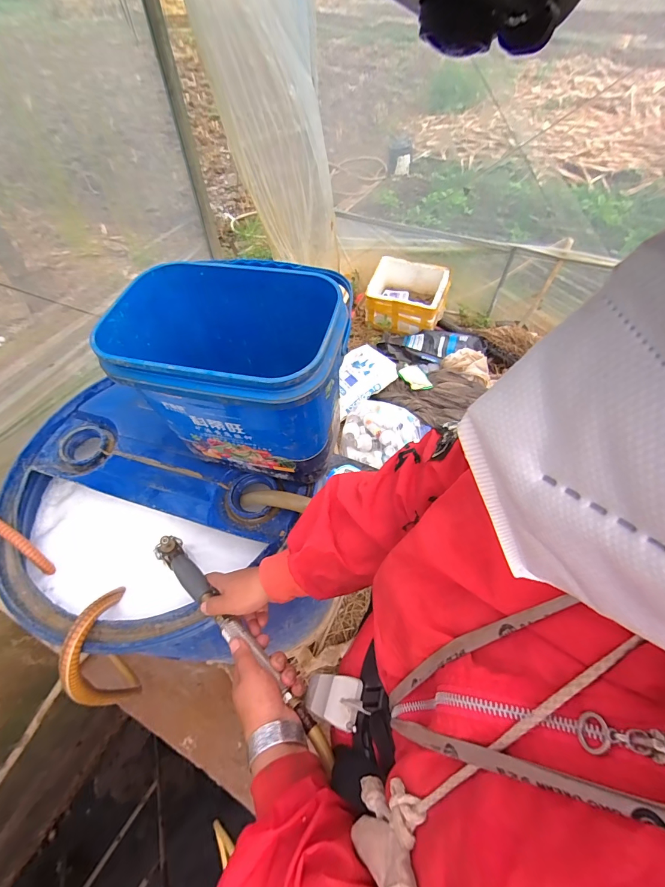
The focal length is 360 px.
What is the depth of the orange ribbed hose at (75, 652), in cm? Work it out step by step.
Edge pixels: (106, 593), (106, 706)
True size ≈ 17.9 cm
Apparent size = 706 − 593 = 113 px
Distance = focal length × true size / apparent size = 360 × 17.9 / 113 = 57.0 cm
